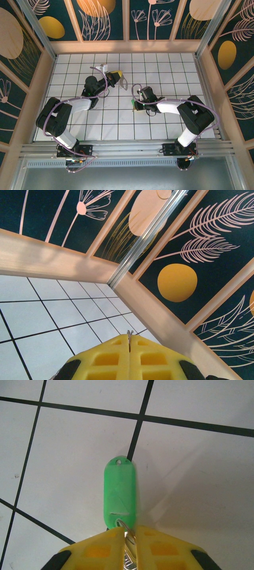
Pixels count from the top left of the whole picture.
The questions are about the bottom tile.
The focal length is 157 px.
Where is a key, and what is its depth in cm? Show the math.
Pixel: (119, 493)
Endpoints: (120, 456), (120, 518)
Span in the image = 518 - 456 = 62 px
Real span ≈ 4.1 cm
Distance from the camera = focal length × real span / span in the image = 157 × 4.1 / 62 = 10.4 cm
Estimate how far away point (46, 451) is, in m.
0.13
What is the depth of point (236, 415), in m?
0.08
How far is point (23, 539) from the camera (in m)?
0.14
